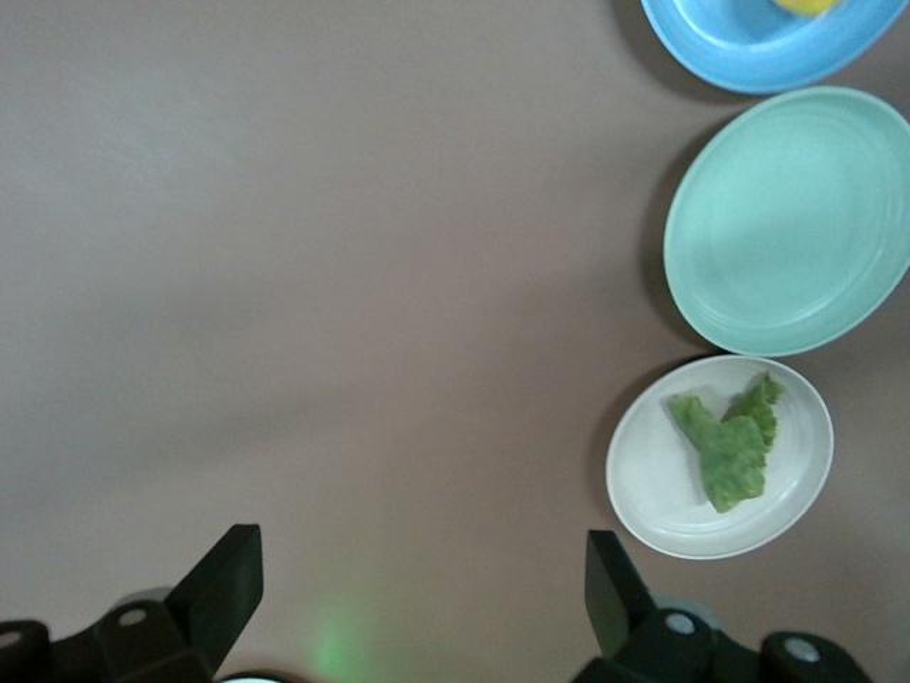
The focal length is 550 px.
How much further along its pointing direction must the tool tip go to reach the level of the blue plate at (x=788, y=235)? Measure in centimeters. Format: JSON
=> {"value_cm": 27.2}
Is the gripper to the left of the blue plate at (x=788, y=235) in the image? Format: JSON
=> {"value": true}
